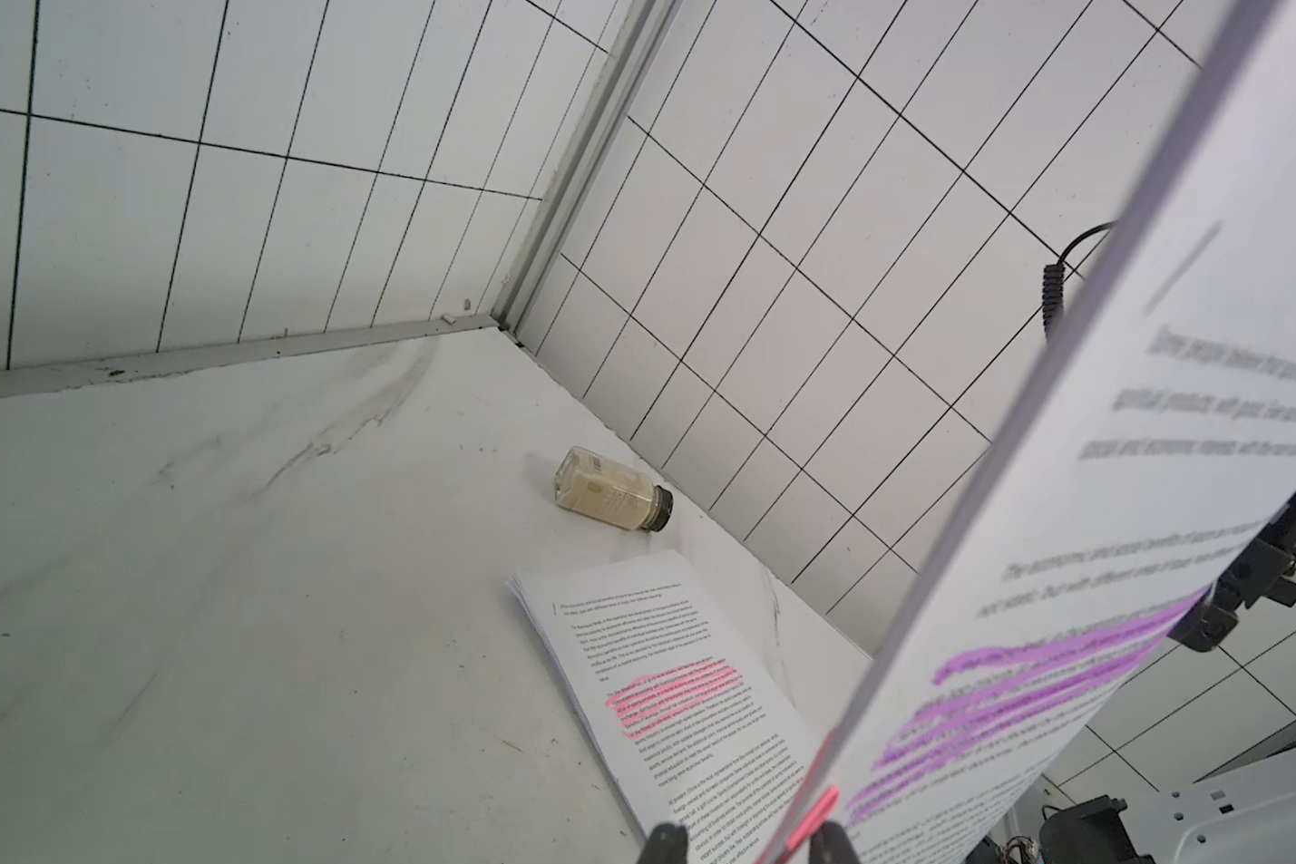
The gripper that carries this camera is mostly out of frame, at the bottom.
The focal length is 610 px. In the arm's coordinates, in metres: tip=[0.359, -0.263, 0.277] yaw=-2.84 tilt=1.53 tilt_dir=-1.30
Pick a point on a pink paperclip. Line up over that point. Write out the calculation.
Pink paperclip: pixel (817, 811)
Where the gripper would land: (735, 847)
Gap right in the image ~ 0.006 m
Gap up in the image ~ 0.000 m
Image right, in the arm's axes = (cos(yaw), sin(yaw)) = (cos(-2.84), sin(-2.84)) = (-0.955, -0.297)
Image up, in the arm's axes = (-sin(yaw), cos(yaw)) = (0.297, -0.955)
Move = gap right * image right + gap up * image up = 0.006 * (-0.955, -0.297) + 0.000 * (0.297, -0.955) = (-0.006, -0.002) m
New position = tip + move = (0.359, -0.263) + (-0.006, -0.002) = (0.353, -0.265) m
Length of the move = sqrt((-0.006)**2 + (-0.002)**2) = 0.006 m
Lined up before moving (within 0.02 m)? 0.006 < 0.02, so yes
